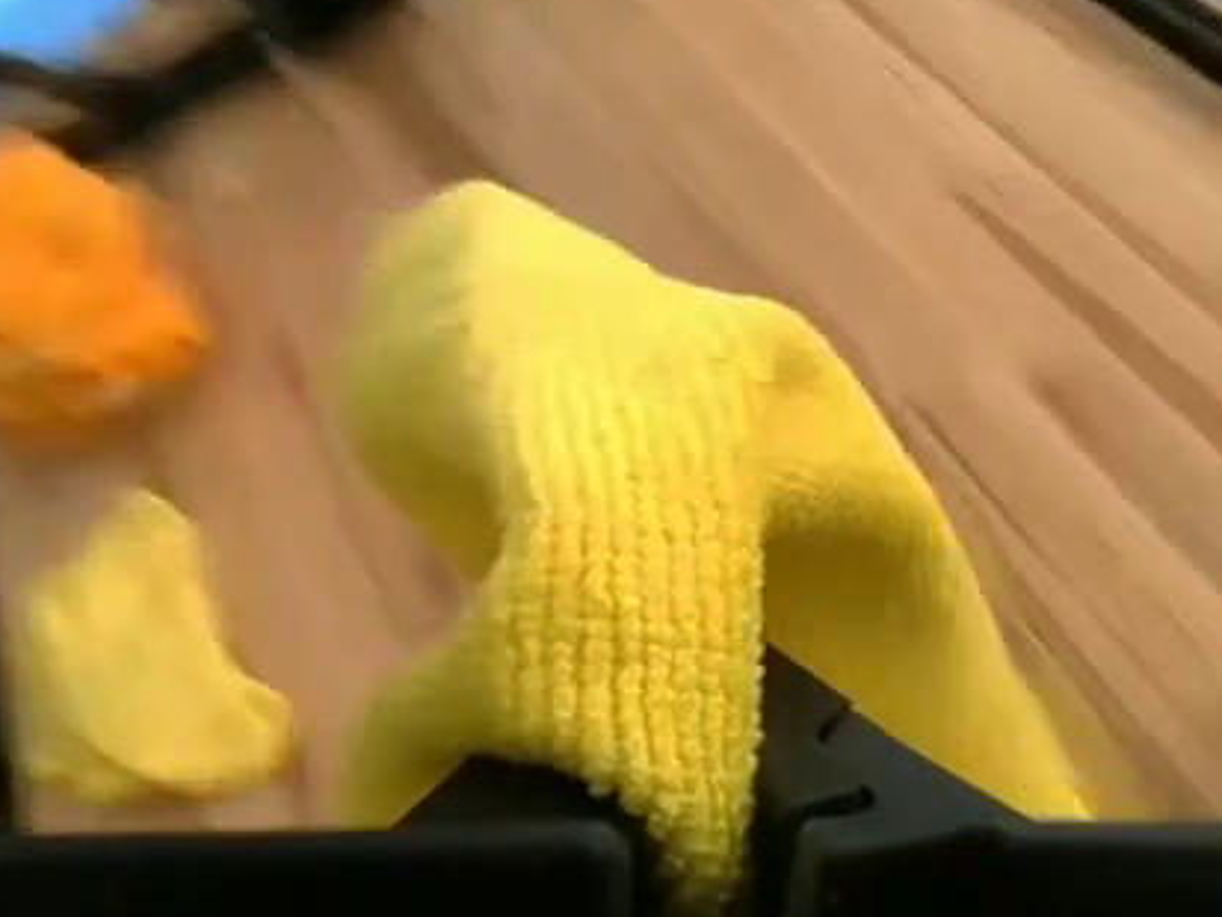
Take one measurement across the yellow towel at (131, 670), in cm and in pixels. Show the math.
True span ≈ 11.9 cm
Opposite edges: (21, 730), (214, 627)
Span in the image = √((214 - 21)² + (730 - 627)²) = 219 px
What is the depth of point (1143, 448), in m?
0.422
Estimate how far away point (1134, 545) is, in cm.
40.5
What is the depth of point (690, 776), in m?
0.065
